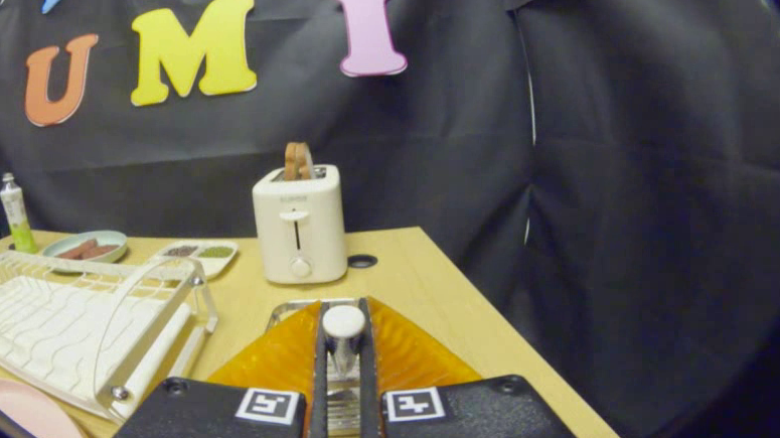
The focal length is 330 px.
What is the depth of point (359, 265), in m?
0.517
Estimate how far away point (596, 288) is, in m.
0.511
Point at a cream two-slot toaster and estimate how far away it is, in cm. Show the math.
Pixel: (298, 204)
Edges: (258, 229), (343, 221)
Apparent size = √((343 − 258)² + (229 − 221)²) = 85 px
Physical size ≈ 12.0 cm
Distance = focal length × physical size / apparent size = 330 × 12.0 / 85 = 46.6 cm
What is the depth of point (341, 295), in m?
0.417
